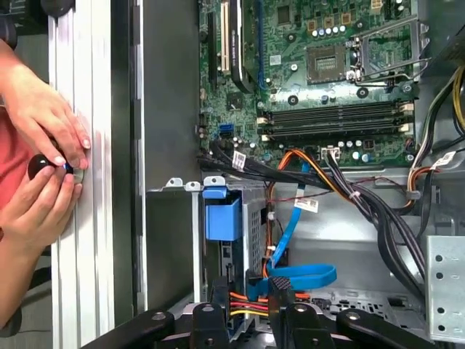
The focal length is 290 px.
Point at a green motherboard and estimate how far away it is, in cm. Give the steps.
Pixel: (309, 102)
Edge pixels: (200, 83), (414, 83)
Apparent span = 414 − 200 = 214 px
Actual span ≈ 24.6 cm
Depth = focal length × actual span / apparent span = 290 × 24.6 / 214 = 33.3 cm
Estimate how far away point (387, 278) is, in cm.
31.9
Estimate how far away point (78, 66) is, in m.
0.476
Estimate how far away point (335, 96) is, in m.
0.318
